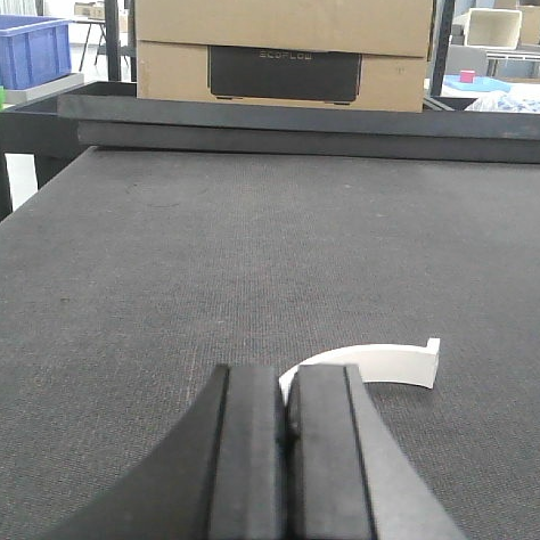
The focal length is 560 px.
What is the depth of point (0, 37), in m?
1.341
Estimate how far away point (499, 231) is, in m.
0.640
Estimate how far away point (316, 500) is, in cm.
7.3
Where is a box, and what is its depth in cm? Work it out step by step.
Position in the image: (283, 21)
Edge pixels: (137, 52), (427, 52)
Size in pixels = 427 - 137 = 290 px
Real size ≈ 45.6 cm
Distance from the camera = focal length * real size / size in pixels = 560 * 45.6 / 290 = 88.1 cm
